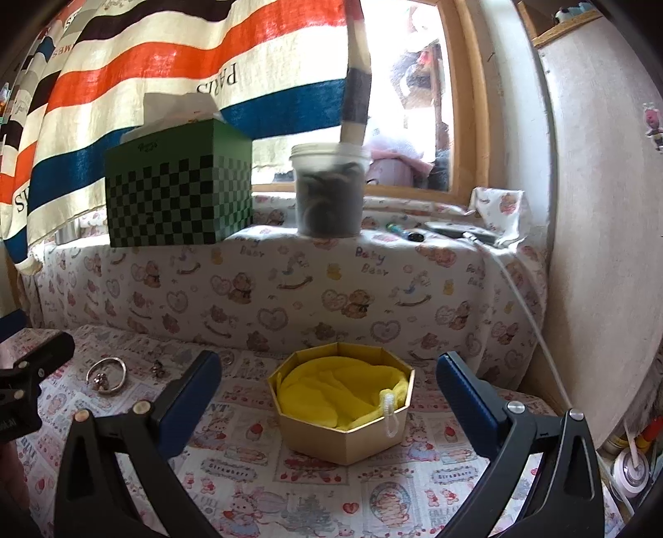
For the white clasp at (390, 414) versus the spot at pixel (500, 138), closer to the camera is the white clasp at (390, 414).
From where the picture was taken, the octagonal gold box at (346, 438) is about 0.141 metres away.
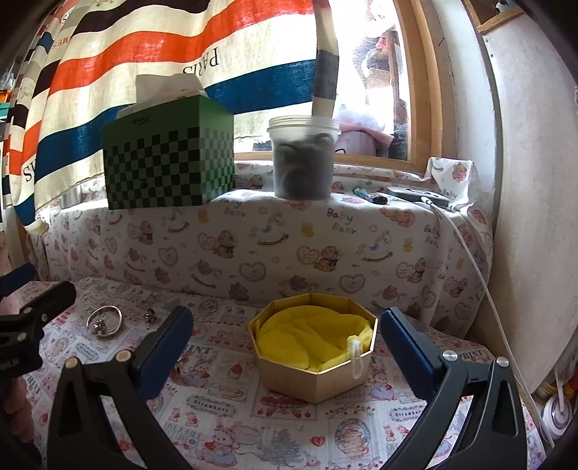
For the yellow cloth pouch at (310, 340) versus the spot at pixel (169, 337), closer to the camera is the spot at pixel (169, 337).
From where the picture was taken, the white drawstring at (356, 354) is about 0.147 metres away.
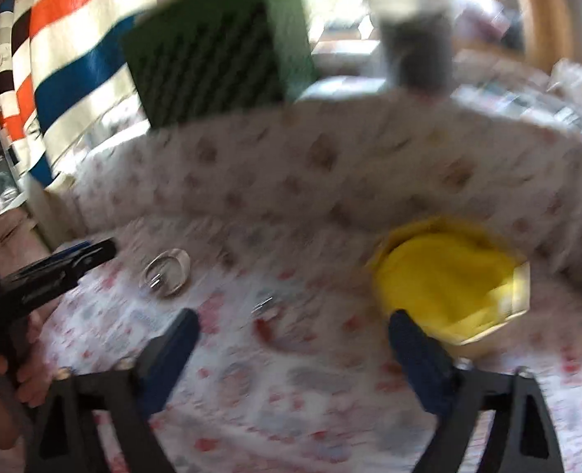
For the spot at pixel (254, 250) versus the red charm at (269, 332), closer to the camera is the red charm at (269, 332).
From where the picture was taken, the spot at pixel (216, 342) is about 0.188 metres away.
